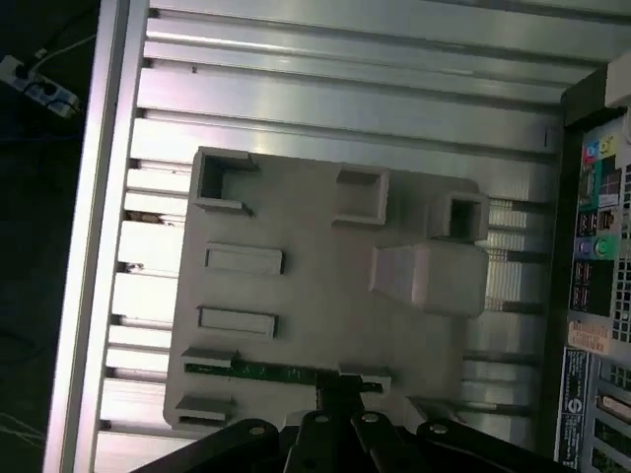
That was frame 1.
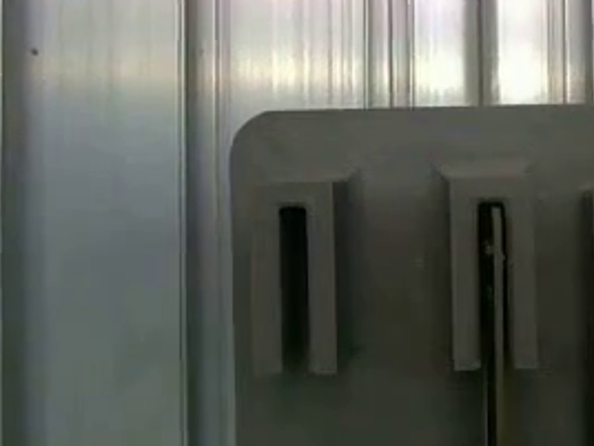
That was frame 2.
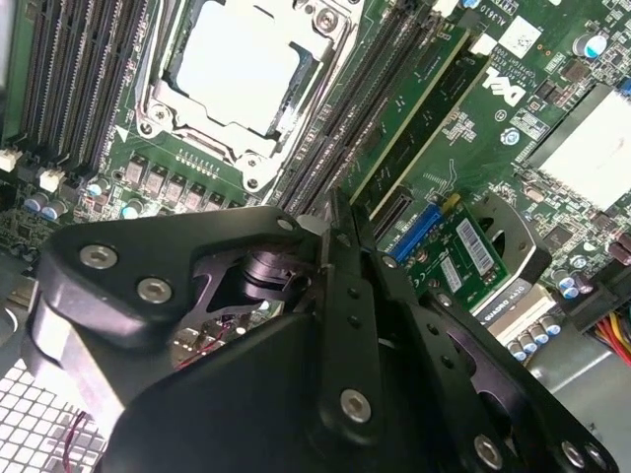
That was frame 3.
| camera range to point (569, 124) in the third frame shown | 6.7 in. |
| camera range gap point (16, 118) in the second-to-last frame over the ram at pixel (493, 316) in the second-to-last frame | 1.3 in. |
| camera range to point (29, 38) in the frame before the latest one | 7.9 in. |
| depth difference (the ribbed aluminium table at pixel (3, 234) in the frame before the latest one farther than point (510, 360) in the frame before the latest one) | 1.3 in. |
